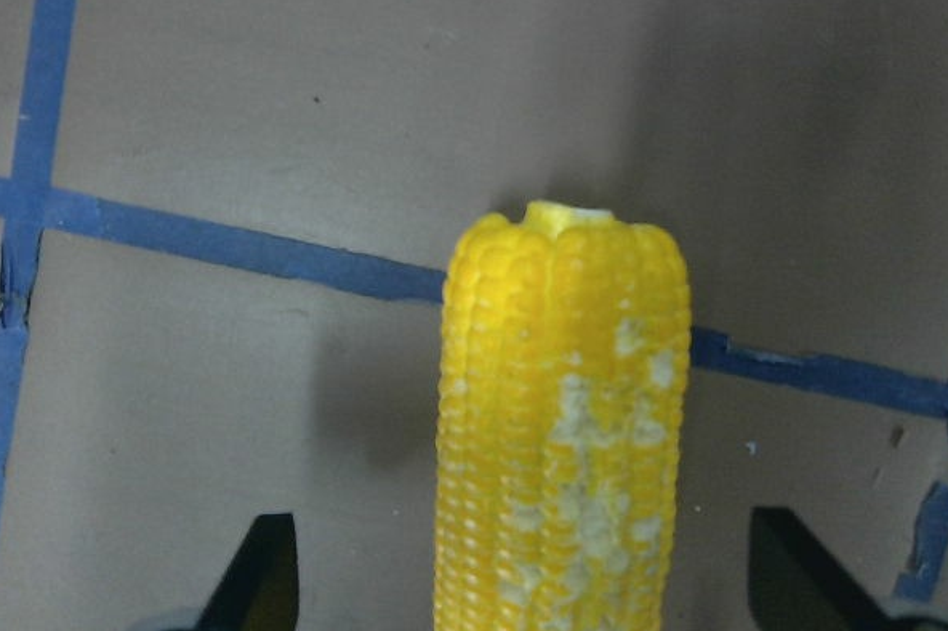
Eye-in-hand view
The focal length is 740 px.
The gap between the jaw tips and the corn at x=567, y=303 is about 5.5 centimeters.
